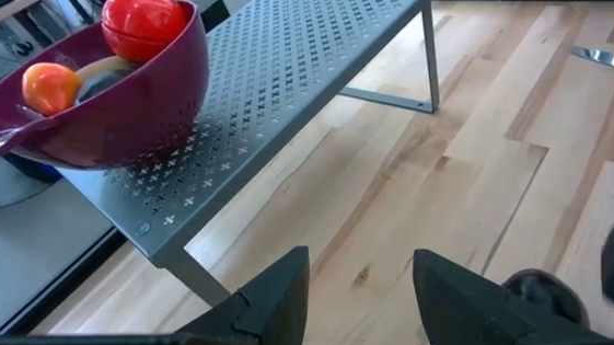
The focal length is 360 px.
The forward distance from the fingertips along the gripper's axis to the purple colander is 100 millimeters.
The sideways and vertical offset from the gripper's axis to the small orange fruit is 181 millimeters to the left and 51 millimeters up.
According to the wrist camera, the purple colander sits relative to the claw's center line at 27 millimeters up.
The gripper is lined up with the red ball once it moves 130 millimeters to the left and 85 millimeters up.
